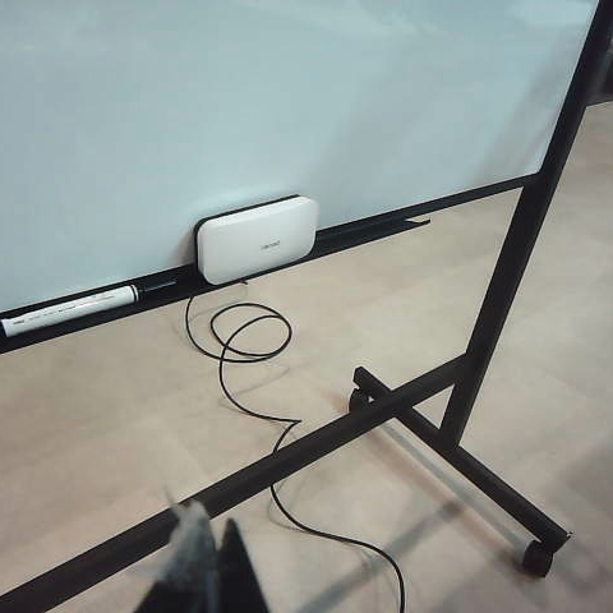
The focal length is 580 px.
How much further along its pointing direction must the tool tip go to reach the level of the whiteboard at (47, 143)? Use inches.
Roughly 13.6 in.
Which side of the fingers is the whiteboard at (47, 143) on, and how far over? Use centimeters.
15.0 cm to the left or so.
